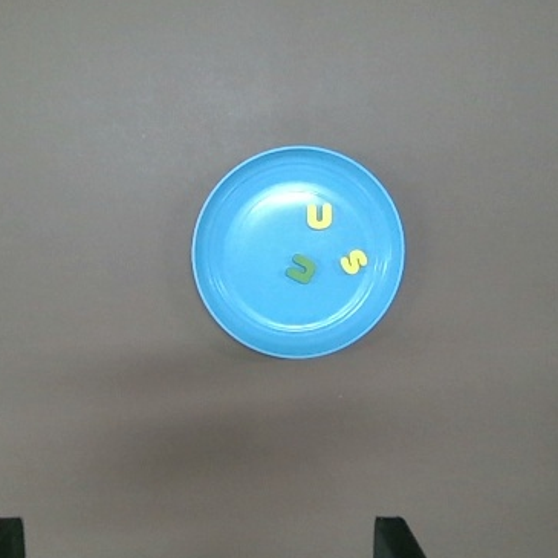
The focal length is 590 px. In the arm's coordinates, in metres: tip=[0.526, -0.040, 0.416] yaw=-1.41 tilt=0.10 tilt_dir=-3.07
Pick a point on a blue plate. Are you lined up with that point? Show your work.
Blue plate: at (251, 275)
Spot straight below the gripper: (231, 292)
Gap right in the image: about 0.019 m
Gap up in the image: about 0.015 m
Image right, in the arm's axes = (cos(yaw), sin(yaw)) = (cos(-1.41), sin(-1.41)) = (0.160, -0.987)
Image up, in the arm's axes = (-sin(yaw), cos(yaw)) = (0.987, 0.160)
Move = gap right * image right + gap up * image up = 0.019 * (0.160, -0.987) + 0.015 * (0.987, 0.160) = (0.018, -0.016) m
Target = tip + move = (0.526, -0.040) + (0.018, -0.016) = (0.544, -0.056) m
Length of the move = sqrt(0.018^2 + (-0.016)^2) = 0.024 m
Lined up (within 0.02 m)? 0.024 >= 0.02, so no
